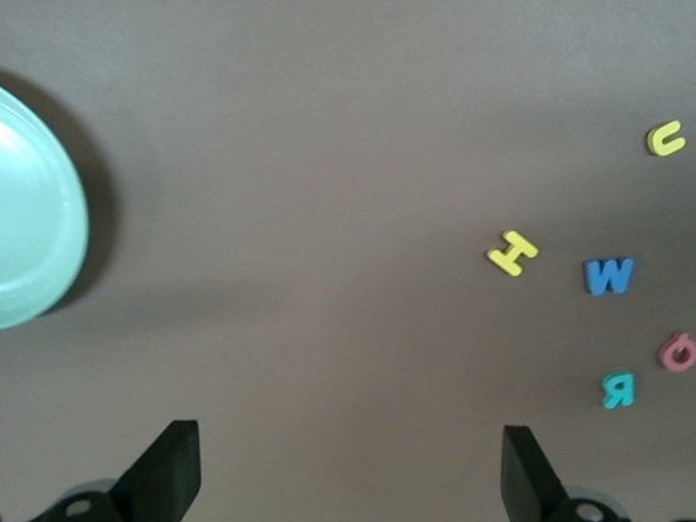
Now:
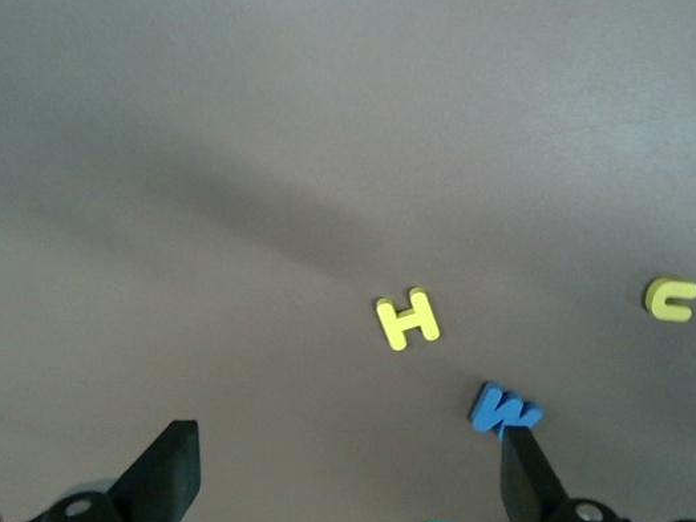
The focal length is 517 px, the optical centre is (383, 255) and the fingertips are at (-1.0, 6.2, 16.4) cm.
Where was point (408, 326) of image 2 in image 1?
[515, 256]
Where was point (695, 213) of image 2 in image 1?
[645, 78]
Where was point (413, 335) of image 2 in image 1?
[521, 260]
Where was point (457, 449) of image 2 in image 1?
[593, 316]
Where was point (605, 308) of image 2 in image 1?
[628, 170]
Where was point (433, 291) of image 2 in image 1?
[517, 226]
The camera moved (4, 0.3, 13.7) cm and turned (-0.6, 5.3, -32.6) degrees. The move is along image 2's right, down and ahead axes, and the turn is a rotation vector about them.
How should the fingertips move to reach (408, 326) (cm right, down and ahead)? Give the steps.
Match in image 1: (515, 256)
Lens distortion: small
Without the rotation = (515, 256) rotated by (0.6, -5.3, 32.6) degrees = (448, 307)
Parallax in x = 448 - 408 = 40 px
Pixels from centre = 448 - 383 = 65 px
Depth = (focal length * move right - pixels from centre * move ahead) / parallax = (517 * 4 - 65 * 13.7) / 40 = (2068 - 890.5) / 40 = 1177.5 / 40 = 29.4 cm
Right of the camera = (x - centre x) * depth / focal length = (408 - 383) * 29.4 / 517 = 1.4 cm
Down from the camera = (y - centre y) * depth / focal length = (326 - 255) * 29.4 / 517 = 4.0 cm
From the fingertips = (right, down, depth) - fingertips = (1.4, 4.0, 29.4) - (-1.0, 6.2, 16.4) = (2.4, -2.2, 13.0) cm
Between the fingers? no
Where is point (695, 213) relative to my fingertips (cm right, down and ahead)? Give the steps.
Match in image 1: (645, 78)
Lens distortion: small
Without the rotation = (645, 78) rotated by (0.6, -5.3, 32.6) degrees = (642, 230)
Parallax in x = 642 - 695 = -53 px
Pixels from centre = 642 - 383 = 259 px
Depth = (focal length * move right - pixels from centre * move ahead) / parallax = (517 * 4 - 259 * 13.7) / (-53) = (2068 - 3548.3) / (-53) = -1480.3 / (-53) = 27.9 cm
Right of the camera ~ 17.0 cm
Down from the camera ~ -2.3 cm
From the fingertips = (right, down, depth) - fingertips = (17.0, -2.3, 27.9) - (-1.0, 6.2, 16.4) = (18.0, -8.5, 11.5) cm
Between the fingers? no
